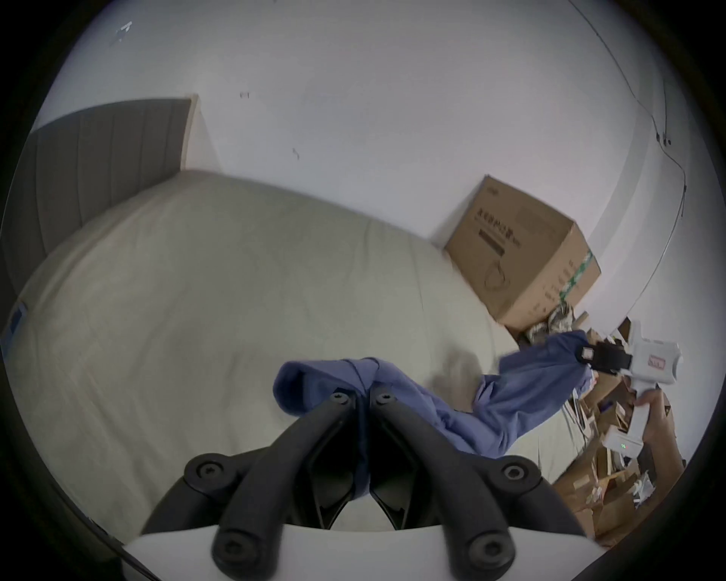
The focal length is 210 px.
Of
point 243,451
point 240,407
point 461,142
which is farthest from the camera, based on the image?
point 461,142

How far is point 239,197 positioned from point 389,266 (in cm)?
60.5

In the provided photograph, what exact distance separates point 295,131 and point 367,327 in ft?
2.937

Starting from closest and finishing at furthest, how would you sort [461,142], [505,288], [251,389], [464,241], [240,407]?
[240,407] → [251,389] → [505,288] → [461,142] → [464,241]

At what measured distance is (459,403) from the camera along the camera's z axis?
374 mm

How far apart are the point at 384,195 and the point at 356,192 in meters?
0.141

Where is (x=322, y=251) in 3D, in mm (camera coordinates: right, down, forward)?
(-115, -113, 590)

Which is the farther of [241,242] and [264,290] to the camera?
[241,242]

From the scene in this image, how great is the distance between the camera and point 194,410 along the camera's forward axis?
0.617 feet

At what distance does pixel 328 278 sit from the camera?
506mm

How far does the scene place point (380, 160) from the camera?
876mm

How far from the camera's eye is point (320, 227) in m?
0.707

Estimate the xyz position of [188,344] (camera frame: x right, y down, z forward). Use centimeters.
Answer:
(-26.3, 8.0, 24.6)

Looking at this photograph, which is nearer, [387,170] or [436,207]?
[387,170]

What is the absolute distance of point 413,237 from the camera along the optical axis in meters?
1.066

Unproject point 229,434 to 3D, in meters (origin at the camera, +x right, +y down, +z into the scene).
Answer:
(-0.166, 0.177, 0.193)

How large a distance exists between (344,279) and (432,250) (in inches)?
25.96

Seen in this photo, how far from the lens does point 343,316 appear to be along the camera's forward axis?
17.17 inches

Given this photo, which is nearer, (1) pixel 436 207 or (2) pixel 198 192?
(2) pixel 198 192

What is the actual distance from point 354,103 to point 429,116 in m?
0.344

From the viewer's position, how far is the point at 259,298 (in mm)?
375

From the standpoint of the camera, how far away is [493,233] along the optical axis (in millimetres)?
860

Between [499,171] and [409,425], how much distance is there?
1329mm
